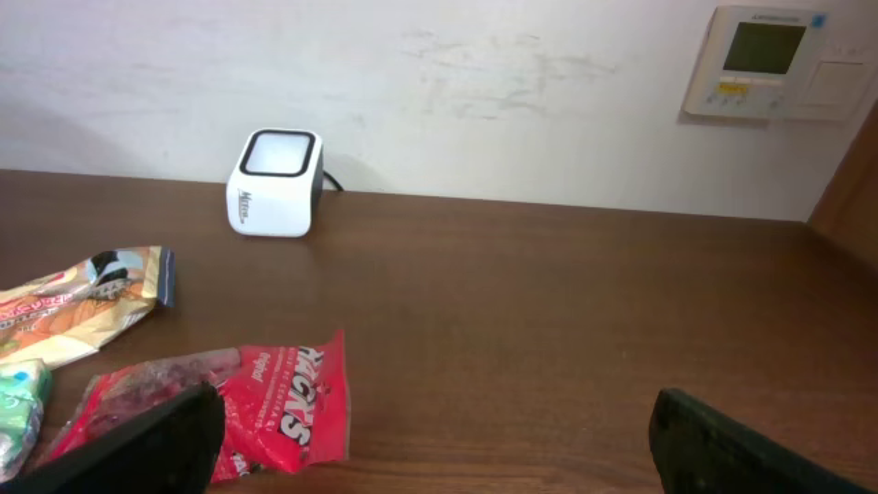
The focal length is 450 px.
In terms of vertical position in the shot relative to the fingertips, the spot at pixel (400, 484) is further down.
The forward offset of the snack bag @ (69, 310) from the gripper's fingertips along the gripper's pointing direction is 20 cm.
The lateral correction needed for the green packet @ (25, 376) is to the left.
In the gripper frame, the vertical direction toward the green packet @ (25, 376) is down.
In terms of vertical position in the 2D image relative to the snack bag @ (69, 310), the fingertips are further down.
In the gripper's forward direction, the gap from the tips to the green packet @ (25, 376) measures 14 cm.
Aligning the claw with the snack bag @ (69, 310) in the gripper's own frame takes 27 cm left and 11 cm down.
